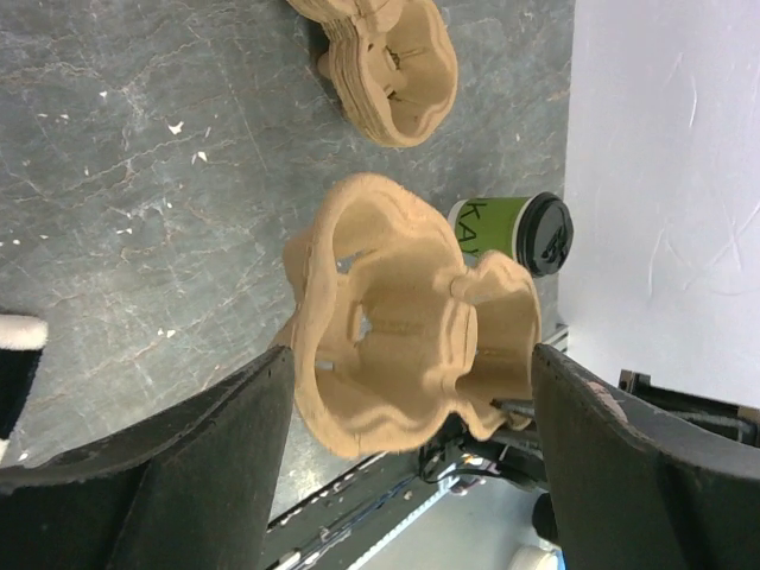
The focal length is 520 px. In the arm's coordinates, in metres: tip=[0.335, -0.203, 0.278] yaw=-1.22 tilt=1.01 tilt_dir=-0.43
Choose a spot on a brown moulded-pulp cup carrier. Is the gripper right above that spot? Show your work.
Brown moulded-pulp cup carrier: pixel (410, 333)
Spot straight below the gripper: (93, 252)
Offset right in the image ≈ 0.067 m
Offset up in the image ≈ -0.026 m
Image right, in the arm's axes = (cos(yaw), sin(yaw)) = (cos(-1.22), sin(-1.22)) = (0.344, -0.939)
Image up, in the arm's axes = (-sin(yaw), cos(yaw)) = (0.939, 0.344)
Move = offset right × image right + offset up × image up = 0.067 × (0.344, -0.939) + (-0.026) × (0.939, 0.344) = (-0.001, -0.072) m
Goal = tip + move = (0.335, -0.203) + (-0.001, -0.072) = (0.334, -0.275) m
Distance to move = √((-0.001)² + (-0.072)²) = 0.072 m
Lined up (within 0.02 m)? 0.072 ≥ 0.02, so no
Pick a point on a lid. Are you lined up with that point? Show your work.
Lid: pixel (546, 222)
Spot straight below the gripper: (93, 252)
Offset right in the image ≈ 0.377 m
Offset up in the image ≈ -0.007 m (as if seen from straight overhead; perspective puts the point's pixel above the landing spot)
Image right, in the arm's axes = (cos(yaw), sin(yaw)) = (cos(-1.22), sin(-1.22)) = (0.344, -0.939)
Image up, in the arm's axes = (-sin(yaw), cos(yaw)) = (0.939, 0.344)
Move = offset right × image right + offset up × image up = 0.377 × (0.344, -0.939) + (-0.007) × (0.939, 0.344) = (0.123, -0.356) m
Goal = tip + move = (0.335, -0.203) + (0.123, -0.356) = (0.458, -0.559) m
Distance to move = √(0.123² + (-0.356)²) = 0.377 m
Lined up (within 0.02 m)? 0.377 ≥ 0.02, so no
